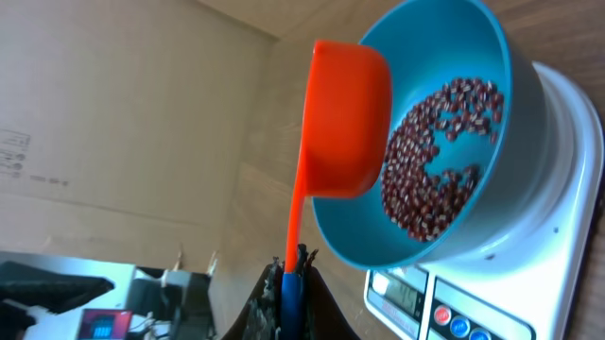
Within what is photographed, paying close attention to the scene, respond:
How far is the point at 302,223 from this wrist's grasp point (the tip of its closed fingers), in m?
0.39

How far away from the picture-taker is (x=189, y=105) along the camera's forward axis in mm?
910

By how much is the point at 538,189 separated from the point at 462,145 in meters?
0.06

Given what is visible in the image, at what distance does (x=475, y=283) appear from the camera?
196 millimetres

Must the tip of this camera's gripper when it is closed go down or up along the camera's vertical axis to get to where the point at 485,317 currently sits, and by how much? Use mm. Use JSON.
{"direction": "down", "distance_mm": 57}

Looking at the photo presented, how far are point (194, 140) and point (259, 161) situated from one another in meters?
0.27

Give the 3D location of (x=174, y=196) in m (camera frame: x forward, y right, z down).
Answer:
(0.934, -0.384, 0.087)

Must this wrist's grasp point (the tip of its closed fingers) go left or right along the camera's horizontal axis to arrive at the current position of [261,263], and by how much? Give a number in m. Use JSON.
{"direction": "left", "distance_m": 0.077}

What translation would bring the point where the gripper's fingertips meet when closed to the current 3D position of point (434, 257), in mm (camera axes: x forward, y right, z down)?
(56, 66, 9)

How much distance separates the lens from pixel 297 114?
24.37 inches

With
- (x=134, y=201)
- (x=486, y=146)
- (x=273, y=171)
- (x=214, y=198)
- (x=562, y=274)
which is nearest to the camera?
(x=562, y=274)

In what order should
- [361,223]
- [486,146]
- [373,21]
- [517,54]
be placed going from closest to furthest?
[517,54], [486,146], [361,223], [373,21]

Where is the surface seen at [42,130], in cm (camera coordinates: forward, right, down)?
(79.1, -67.2, -9.8)

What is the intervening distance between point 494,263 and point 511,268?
0.033ft

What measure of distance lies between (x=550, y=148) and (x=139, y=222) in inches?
38.42

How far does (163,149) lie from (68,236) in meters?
0.34

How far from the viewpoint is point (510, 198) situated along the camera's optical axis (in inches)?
5.52

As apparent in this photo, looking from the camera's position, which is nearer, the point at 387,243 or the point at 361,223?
the point at 387,243

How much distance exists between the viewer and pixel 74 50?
2.574 feet

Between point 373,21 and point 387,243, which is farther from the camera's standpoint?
point 373,21

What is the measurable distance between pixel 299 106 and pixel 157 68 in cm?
49.1

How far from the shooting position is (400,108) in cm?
26.1

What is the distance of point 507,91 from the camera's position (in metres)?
0.12

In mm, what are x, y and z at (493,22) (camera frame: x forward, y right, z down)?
(129, 82, -62)

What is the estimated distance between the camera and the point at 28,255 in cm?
84.0

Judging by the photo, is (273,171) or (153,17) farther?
(153,17)

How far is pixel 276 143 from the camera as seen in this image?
2.290 ft
